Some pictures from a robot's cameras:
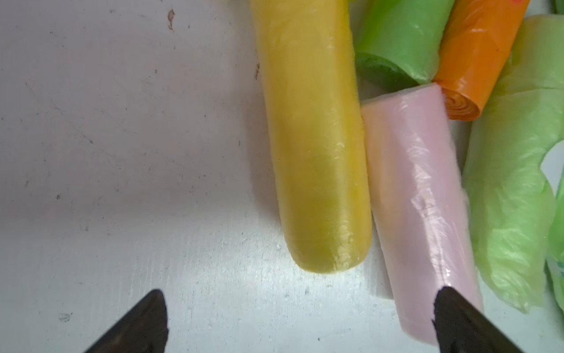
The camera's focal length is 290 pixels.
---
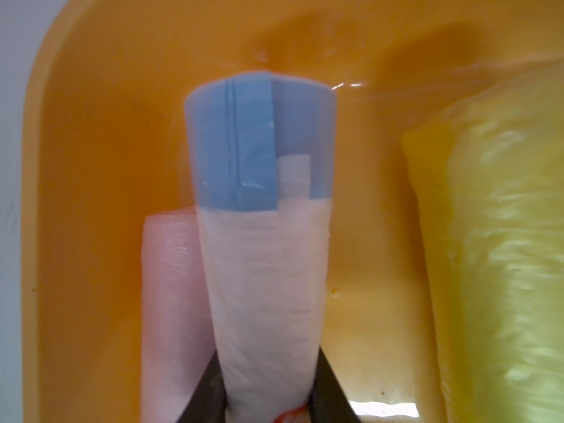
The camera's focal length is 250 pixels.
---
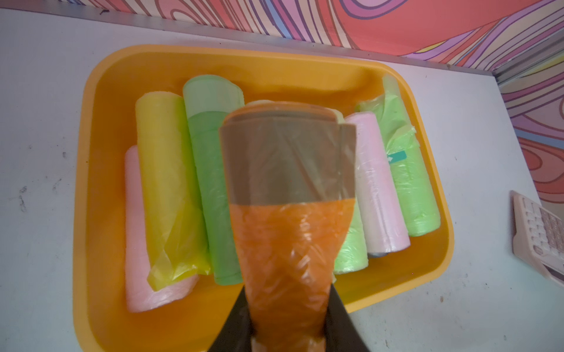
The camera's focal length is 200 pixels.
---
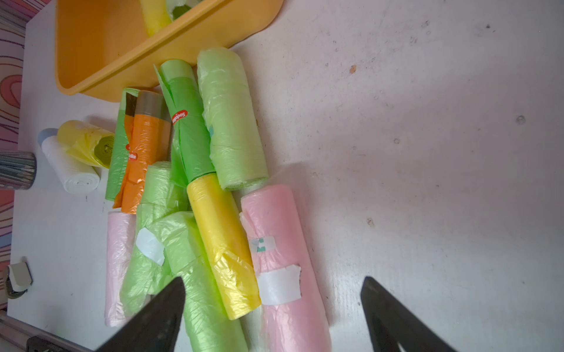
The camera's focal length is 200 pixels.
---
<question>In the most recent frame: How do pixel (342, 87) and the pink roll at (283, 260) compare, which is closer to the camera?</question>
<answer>The pink roll at (283, 260)</answer>
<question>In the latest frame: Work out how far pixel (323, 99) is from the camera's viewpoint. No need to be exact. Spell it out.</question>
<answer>Two hundred three millimetres</answer>
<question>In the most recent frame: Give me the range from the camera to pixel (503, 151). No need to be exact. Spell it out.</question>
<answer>One hundred forty-seven millimetres</answer>
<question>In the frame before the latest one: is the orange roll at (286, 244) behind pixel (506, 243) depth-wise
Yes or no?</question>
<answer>No</answer>
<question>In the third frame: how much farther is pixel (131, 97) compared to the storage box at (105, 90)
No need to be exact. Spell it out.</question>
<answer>Twenty-six millimetres</answer>
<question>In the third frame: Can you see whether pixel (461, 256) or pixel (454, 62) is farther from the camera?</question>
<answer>Pixel (454, 62)</answer>
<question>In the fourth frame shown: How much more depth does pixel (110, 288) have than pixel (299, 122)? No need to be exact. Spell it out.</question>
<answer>Thirty-seven millimetres</answer>
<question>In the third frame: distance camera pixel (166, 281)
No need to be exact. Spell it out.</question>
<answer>One hundred twenty-nine millimetres</answer>
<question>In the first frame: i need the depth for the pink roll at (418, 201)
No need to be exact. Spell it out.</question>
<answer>One hundred fifty-four millimetres</answer>
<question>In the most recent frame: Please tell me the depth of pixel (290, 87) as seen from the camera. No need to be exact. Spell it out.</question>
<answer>Two hundred eighteen millimetres</answer>
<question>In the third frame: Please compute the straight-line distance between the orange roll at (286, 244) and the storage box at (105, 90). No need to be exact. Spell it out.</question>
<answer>Two hundred nine millimetres</answer>
